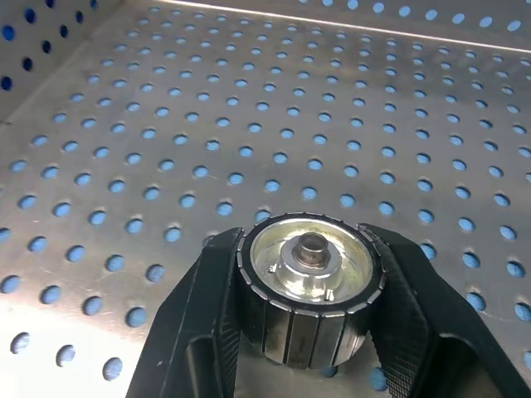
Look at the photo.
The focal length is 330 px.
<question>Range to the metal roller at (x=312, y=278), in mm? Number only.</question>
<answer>75</answer>
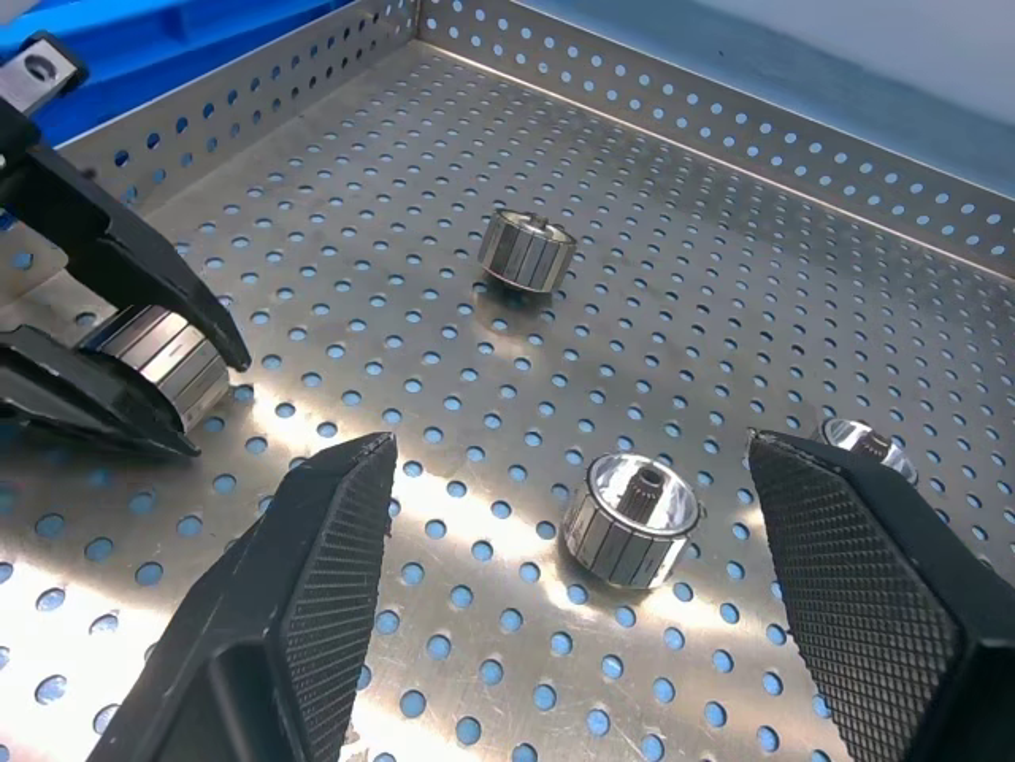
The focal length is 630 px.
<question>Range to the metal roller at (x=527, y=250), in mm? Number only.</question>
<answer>249</answer>
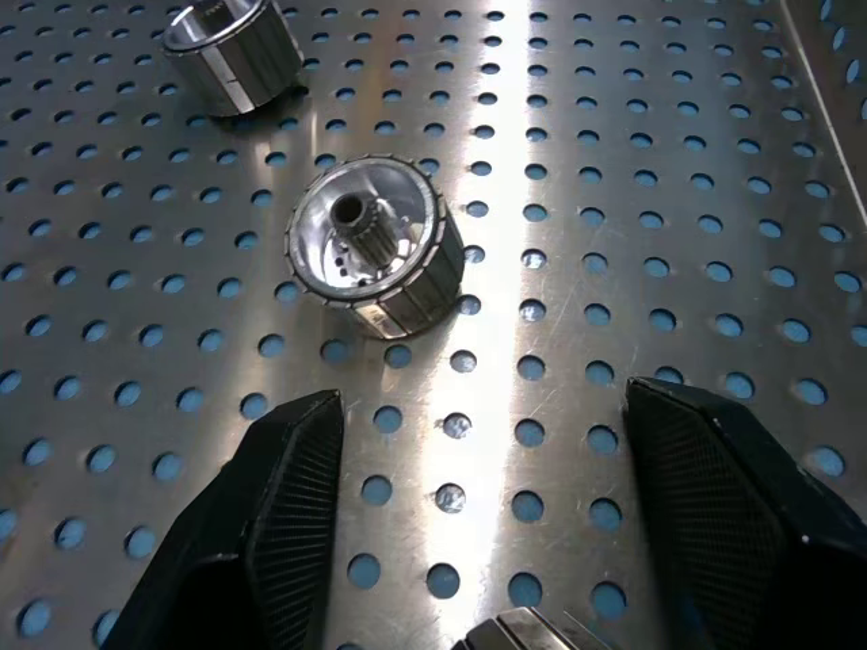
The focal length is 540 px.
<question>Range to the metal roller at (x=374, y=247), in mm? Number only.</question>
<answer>106</answer>
